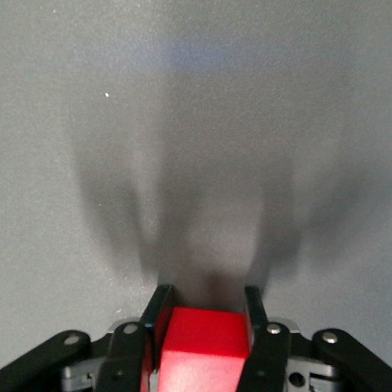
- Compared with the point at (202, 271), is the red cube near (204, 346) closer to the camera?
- yes
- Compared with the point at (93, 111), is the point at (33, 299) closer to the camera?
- no
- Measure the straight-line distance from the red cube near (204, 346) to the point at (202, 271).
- 4 cm
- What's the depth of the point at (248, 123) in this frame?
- 14 cm
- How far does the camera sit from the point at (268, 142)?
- 14 cm
